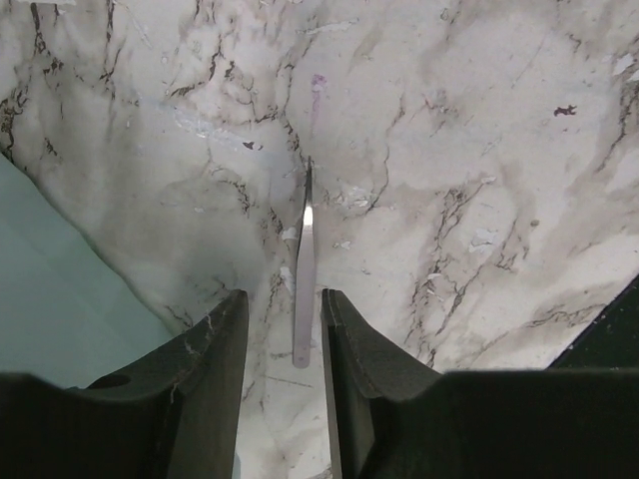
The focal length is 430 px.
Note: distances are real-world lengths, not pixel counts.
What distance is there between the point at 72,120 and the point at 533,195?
207mm

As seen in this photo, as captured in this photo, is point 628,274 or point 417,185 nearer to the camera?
point 417,185

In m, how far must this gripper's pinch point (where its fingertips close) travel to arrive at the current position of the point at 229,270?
0.075

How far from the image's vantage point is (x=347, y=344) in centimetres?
9.5

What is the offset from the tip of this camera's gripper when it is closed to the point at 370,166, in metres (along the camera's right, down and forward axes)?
(0.034, -0.053, 0.045)

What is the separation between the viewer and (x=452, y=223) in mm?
209

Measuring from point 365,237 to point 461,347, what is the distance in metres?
0.093

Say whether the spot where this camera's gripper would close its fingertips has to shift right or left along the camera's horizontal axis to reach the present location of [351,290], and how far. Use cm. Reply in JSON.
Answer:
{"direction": "right", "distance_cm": 2.8}

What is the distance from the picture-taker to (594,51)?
0.176 meters

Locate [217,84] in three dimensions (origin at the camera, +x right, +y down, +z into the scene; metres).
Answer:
(-0.041, -0.063, 0.174)

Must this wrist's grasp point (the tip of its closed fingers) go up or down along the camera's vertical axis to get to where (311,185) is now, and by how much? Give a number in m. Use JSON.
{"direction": "up", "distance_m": 0.045}

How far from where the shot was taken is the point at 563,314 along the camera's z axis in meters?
0.239

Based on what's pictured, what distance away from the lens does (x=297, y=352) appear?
0.240m

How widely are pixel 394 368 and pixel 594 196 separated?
0.579 ft

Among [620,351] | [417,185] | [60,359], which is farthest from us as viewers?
[620,351]

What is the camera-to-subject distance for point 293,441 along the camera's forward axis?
0.909ft

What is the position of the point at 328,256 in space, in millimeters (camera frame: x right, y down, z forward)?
(5, 9, 214)

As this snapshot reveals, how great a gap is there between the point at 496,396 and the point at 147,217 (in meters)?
0.192

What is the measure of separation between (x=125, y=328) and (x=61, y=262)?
3.9cm

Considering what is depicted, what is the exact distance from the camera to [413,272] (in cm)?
22.1

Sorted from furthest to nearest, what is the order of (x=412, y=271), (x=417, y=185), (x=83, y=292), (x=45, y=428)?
(x=412, y=271) → (x=417, y=185) → (x=83, y=292) → (x=45, y=428)

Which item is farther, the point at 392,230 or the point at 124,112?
the point at 392,230

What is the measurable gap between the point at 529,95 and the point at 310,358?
0.169 metres

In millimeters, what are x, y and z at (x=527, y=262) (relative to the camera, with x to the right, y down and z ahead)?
(106, 12, 222)

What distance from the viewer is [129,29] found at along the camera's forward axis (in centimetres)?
16.3

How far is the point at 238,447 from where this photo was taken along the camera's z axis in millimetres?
277

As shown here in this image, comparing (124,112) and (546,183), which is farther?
(546,183)
